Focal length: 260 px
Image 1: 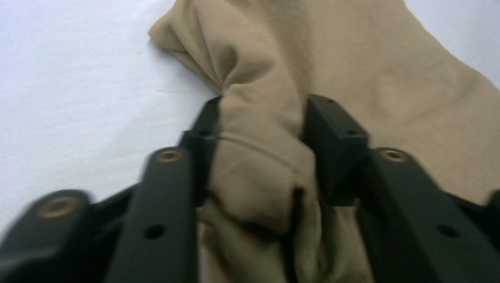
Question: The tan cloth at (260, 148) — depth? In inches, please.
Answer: 3 inches

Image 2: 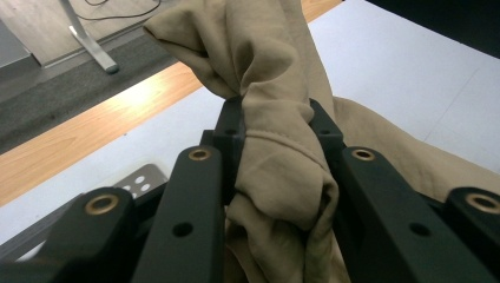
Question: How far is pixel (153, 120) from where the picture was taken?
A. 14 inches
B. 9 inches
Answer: A. 14 inches

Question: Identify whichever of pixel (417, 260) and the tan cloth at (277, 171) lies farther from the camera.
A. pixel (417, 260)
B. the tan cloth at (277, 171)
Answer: B. the tan cloth at (277, 171)

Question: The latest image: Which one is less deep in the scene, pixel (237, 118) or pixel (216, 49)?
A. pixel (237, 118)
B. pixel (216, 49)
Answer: A. pixel (237, 118)

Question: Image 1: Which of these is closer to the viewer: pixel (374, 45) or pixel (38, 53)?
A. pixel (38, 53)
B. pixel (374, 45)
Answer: A. pixel (38, 53)

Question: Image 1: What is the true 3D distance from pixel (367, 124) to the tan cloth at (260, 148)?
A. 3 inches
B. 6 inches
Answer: A. 3 inches

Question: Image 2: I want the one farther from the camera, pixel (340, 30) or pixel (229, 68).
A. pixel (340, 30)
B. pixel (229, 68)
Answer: A. pixel (340, 30)

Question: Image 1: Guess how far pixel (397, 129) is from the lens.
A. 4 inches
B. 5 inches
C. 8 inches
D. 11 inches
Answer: B. 5 inches

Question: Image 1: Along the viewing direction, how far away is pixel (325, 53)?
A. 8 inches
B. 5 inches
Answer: B. 5 inches

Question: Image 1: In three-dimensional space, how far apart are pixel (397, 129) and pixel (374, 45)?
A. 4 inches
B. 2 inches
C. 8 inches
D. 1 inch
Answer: B. 2 inches

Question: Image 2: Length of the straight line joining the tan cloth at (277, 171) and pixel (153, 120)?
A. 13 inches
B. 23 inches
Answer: A. 13 inches

